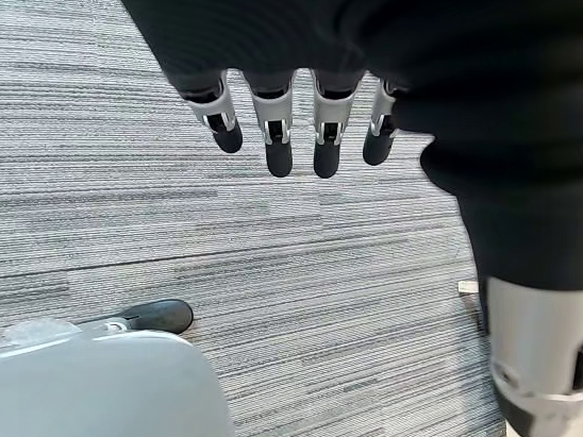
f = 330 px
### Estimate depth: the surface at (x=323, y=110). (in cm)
The surface at (x=323, y=110) sits about 13 centimeters away.

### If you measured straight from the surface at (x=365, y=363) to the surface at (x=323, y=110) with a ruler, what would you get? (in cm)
roughly 61 centimeters

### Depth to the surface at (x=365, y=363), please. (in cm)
Maybe 63 centimeters.

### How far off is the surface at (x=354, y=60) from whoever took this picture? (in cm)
7 centimeters or so.

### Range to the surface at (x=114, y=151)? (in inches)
Approximately 21 inches.

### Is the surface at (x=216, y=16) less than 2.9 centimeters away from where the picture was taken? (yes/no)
No

